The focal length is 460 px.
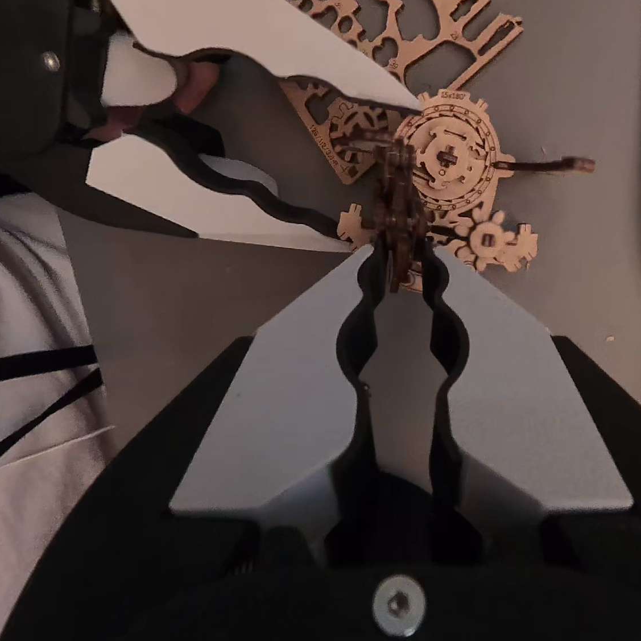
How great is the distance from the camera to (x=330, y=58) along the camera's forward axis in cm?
14.3

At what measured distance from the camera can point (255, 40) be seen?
0.471ft

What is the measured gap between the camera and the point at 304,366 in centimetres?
9.1

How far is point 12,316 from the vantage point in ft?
1.016

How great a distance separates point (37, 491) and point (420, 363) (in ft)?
0.745

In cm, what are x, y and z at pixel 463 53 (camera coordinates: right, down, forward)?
(6.0, -11.2, 17.5)

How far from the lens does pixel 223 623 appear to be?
0.054m

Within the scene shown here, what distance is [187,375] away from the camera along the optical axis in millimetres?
285

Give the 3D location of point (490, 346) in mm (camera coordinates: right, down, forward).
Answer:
(35, 5, 88)

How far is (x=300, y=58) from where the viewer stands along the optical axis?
14.4 cm

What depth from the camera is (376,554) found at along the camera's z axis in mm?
207

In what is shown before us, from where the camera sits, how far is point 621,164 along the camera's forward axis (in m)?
0.148

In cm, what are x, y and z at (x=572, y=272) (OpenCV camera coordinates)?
(10.0, -1.9, 16.3)
